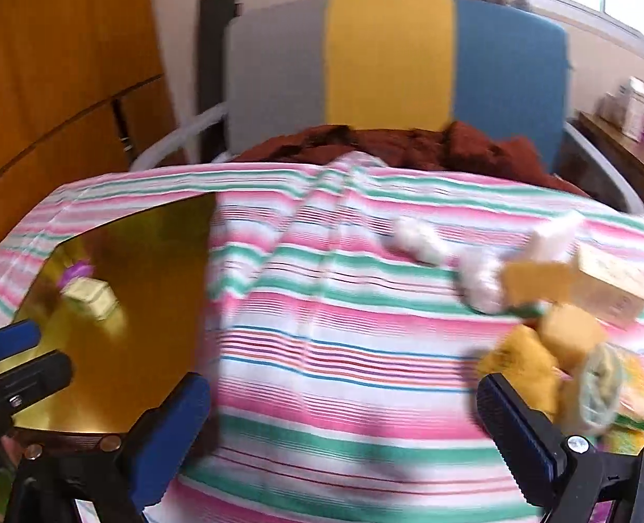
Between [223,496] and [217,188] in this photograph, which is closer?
[223,496]

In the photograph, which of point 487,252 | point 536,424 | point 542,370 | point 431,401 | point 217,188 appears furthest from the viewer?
point 217,188

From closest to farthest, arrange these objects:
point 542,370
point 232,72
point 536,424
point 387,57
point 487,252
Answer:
point 536,424
point 542,370
point 487,252
point 387,57
point 232,72

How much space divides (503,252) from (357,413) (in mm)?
242

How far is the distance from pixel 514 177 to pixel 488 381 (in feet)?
1.488

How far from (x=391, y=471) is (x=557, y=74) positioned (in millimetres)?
1072

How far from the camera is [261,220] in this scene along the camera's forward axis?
0.392 meters

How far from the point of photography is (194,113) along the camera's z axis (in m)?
1.385

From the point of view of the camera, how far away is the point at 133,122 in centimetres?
110.8

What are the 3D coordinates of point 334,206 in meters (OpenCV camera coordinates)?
(0.015, -0.068, 0.394)

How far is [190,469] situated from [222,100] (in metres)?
1.205

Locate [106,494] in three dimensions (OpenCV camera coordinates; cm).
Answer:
(-4.9, 4.9, 4.4)

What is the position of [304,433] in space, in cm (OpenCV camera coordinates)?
(-1.3, 11.5, 19.3)

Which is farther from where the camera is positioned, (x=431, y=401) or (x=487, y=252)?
(x=487, y=252)

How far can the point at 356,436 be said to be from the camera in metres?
0.190

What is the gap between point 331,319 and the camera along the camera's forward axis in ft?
0.874

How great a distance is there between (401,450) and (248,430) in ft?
0.346

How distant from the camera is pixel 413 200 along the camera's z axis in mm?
400

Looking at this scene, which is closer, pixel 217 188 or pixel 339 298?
pixel 339 298

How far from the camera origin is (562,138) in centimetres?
72.8

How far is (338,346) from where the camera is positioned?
246 millimetres

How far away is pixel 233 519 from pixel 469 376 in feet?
0.654

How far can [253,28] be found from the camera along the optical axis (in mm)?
857
